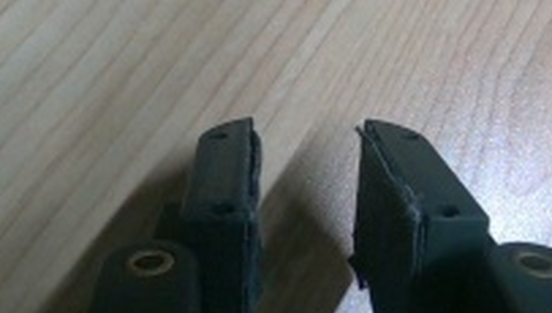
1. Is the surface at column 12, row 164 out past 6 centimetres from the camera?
Yes.
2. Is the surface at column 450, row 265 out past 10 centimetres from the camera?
No.
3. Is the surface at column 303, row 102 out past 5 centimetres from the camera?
Yes.
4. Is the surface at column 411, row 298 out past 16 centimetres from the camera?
No.
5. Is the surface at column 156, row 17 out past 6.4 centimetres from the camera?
Yes.
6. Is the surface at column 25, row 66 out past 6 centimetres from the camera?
Yes.
